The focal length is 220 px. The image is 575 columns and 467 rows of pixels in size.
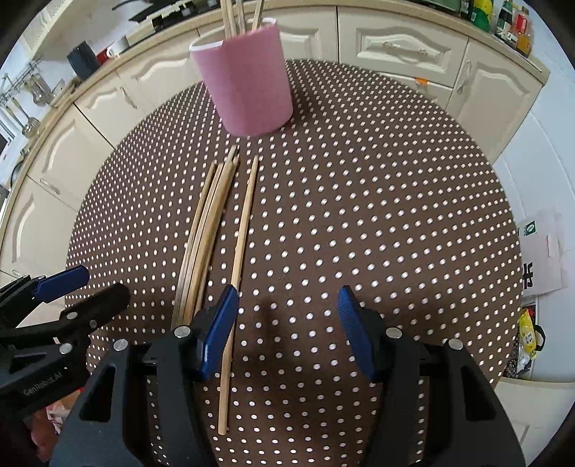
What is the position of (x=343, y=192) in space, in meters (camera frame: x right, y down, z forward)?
(0.045, -0.033, 0.168)

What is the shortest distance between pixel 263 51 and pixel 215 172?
0.390ft

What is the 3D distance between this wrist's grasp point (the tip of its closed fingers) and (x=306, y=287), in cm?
2.1

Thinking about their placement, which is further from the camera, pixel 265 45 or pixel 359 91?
pixel 359 91

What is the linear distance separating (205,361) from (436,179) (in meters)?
0.211

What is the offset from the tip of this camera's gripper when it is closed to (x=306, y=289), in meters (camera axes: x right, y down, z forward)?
(0.012, 0.001, 0.016)

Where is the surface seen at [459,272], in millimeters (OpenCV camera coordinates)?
(132, 29, 129)

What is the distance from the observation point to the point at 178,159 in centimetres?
21.4

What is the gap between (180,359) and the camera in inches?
2.39

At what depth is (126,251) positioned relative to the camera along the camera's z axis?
0.592 feet

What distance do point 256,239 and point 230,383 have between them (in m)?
0.110

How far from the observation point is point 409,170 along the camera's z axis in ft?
0.548

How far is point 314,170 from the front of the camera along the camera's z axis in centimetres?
18.0

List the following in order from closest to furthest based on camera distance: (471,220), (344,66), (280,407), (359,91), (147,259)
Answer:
(280,407) < (471,220) < (147,259) < (359,91) < (344,66)

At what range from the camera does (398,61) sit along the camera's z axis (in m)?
0.441

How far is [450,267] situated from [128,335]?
27.8 centimetres

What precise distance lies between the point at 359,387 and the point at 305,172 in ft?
0.555

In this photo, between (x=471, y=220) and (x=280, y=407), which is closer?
(x=280, y=407)

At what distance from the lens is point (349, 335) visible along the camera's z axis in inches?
3.76

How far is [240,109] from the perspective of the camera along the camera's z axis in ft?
0.574

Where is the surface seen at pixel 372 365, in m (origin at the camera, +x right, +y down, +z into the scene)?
(0.030, 0.046, 0.064)

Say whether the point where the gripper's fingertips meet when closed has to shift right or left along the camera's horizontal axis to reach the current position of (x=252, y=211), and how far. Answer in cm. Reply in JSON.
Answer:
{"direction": "left", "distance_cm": 2.9}

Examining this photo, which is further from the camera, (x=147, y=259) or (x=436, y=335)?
(x=147, y=259)

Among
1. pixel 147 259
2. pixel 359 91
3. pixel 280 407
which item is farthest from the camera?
pixel 359 91

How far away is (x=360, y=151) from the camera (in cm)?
18.1

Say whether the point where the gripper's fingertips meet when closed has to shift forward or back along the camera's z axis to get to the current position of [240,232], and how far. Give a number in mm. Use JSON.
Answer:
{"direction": "forward", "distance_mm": 34}

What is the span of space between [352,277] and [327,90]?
8.55 inches
